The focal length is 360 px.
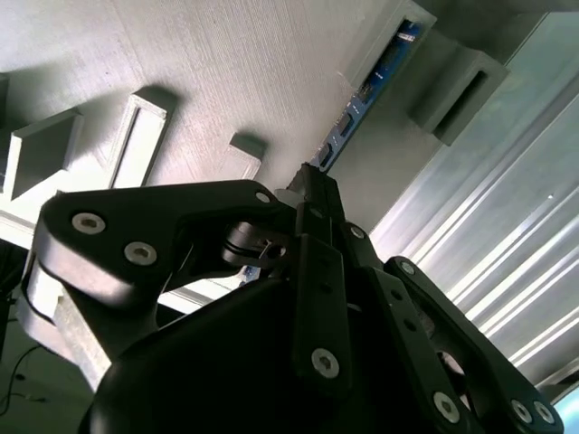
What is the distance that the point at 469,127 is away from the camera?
0.17m

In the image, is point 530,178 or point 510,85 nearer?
point 510,85

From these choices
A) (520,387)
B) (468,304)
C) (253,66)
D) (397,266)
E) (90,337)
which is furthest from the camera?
(468,304)

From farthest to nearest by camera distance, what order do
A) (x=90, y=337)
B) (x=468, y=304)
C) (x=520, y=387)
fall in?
(x=468, y=304), (x=520, y=387), (x=90, y=337)

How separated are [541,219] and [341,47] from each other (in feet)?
0.49

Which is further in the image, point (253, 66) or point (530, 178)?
point (530, 178)

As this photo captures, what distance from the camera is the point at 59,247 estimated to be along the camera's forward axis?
2.69 inches

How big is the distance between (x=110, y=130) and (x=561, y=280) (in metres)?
0.27

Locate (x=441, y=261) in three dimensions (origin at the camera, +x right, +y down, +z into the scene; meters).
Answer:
(0.092, 0.029, 0.215)

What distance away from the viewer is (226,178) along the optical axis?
17.7 cm

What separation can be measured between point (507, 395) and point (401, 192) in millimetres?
119

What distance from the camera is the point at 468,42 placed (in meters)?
0.15

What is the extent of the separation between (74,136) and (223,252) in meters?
0.12

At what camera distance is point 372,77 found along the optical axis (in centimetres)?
14.2

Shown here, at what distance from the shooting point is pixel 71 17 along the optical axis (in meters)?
0.15

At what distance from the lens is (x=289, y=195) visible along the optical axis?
137 mm

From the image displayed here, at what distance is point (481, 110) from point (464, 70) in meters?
0.04

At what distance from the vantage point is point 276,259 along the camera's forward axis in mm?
112

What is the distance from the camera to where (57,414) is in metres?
1.57

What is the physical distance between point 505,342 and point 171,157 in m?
0.25

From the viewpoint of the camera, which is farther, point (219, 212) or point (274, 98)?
point (274, 98)

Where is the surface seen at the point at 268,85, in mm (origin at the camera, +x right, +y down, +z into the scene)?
(-9, -58, 162)

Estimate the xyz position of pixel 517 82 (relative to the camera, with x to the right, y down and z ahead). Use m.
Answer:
(0.106, -0.061, 0.164)
